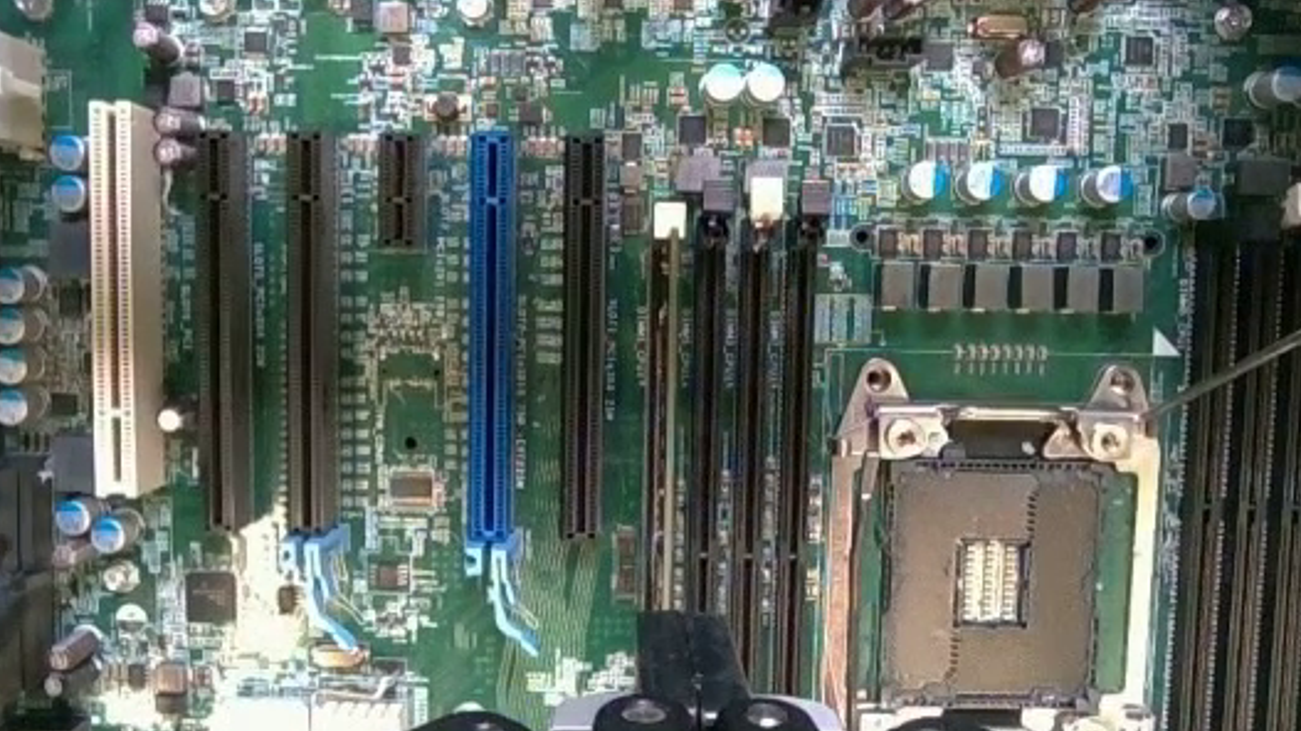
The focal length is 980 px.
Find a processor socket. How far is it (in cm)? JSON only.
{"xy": [998, 591], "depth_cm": 22.4}
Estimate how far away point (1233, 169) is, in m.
0.218
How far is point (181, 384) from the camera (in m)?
0.222
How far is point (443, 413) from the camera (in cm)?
22.3
